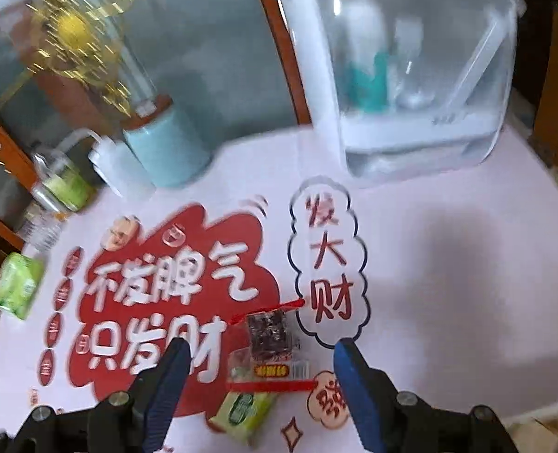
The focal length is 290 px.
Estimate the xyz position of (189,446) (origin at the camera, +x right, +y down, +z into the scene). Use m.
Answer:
(-0.087, 0.215, 0.208)

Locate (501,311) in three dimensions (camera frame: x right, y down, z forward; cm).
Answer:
(23.6, 7.7, 22.0)

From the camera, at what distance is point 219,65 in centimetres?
41.3

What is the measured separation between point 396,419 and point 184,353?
3.17 inches

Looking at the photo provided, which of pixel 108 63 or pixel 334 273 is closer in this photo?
pixel 334 273

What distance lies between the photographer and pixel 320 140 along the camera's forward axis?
43.7 centimetres

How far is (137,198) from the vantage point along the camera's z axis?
1.507 feet

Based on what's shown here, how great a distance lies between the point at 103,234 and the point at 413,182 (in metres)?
0.505

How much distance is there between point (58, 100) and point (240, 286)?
51.6 cm

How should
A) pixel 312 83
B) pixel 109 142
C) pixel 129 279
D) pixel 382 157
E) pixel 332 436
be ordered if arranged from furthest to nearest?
pixel 109 142 → pixel 129 279 → pixel 382 157 → pixel 312 83 → pixel 332 436

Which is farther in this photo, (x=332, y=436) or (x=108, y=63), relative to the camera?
(x=108, y=63)

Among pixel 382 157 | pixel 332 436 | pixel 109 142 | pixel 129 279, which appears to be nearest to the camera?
pixel 332 436

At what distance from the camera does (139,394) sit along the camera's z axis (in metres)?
0.068

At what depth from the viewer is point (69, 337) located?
32.0 cm

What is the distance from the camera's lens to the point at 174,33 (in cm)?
35.5

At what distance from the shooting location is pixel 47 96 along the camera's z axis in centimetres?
37.7

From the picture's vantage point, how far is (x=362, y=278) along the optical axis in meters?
0.283

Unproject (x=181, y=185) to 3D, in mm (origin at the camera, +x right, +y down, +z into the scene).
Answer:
(-159, -72, 447)

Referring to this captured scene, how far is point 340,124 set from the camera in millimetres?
275

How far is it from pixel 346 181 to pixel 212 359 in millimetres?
275

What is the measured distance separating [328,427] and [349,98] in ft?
1.043

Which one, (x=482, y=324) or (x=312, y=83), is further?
(x=312, y=83)

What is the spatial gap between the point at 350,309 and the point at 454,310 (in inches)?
4.40
